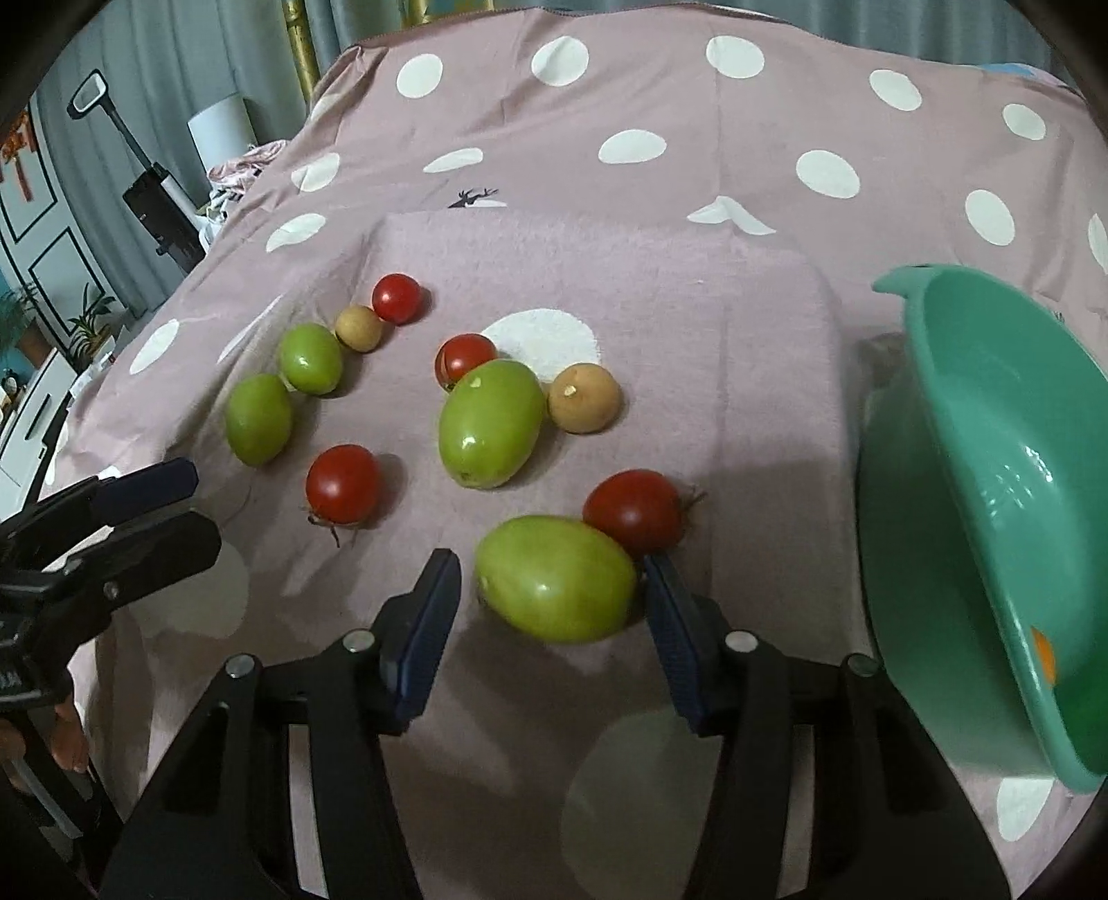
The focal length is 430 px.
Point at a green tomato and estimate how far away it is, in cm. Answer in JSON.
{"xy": [555, 586], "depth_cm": 10.0}
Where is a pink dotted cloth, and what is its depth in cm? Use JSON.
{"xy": [691, 277], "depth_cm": 19.4}
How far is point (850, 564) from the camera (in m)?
0.095
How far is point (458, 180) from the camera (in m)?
0.350
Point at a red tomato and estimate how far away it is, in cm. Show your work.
Position in the image: (633, 511)
Edge pixels: (603, 481), (681, 539)
Size in the image = √((681 − 603)² + (539 − 481)²) = 97 px
True size ≈ 2.9 cm
Distance = focal length × true size / size in the image = 430 × 2.9 / 97 = 12.9 cm
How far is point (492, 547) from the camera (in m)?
0.112
